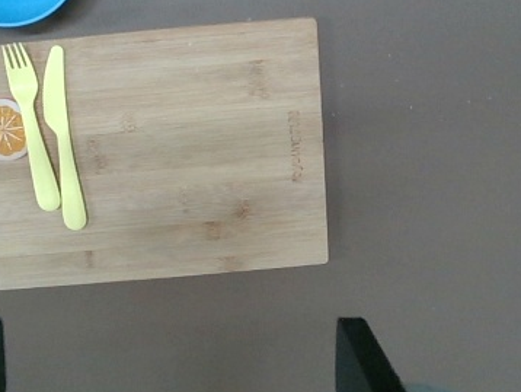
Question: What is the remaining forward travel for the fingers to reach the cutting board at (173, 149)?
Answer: Roughly 36.5 cm.

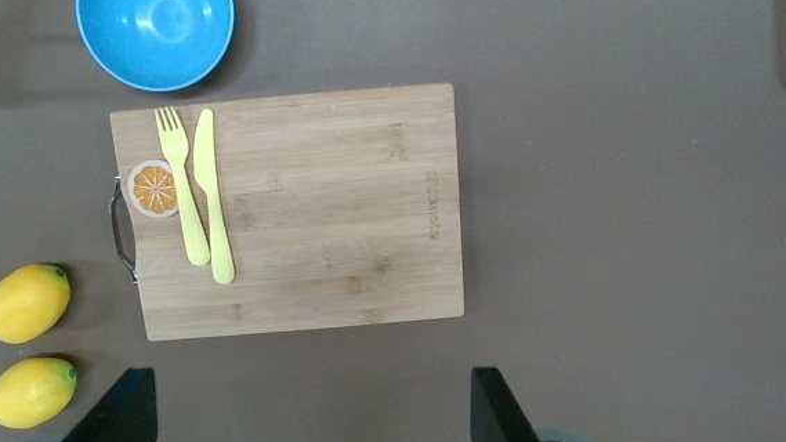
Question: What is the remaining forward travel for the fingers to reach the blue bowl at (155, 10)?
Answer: Roughly 34.5 cm.

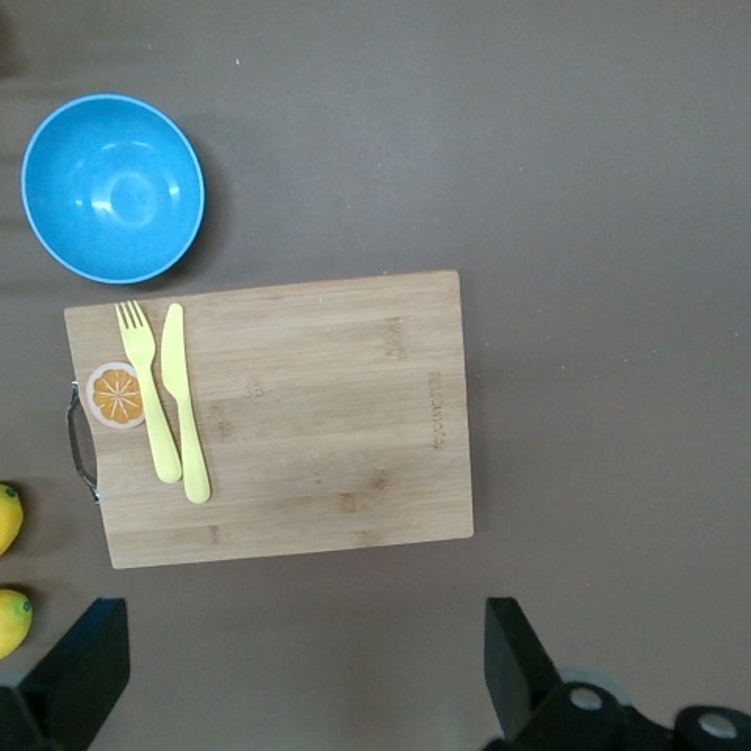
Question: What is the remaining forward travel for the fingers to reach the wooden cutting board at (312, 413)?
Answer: Roughly 35.8 cm.

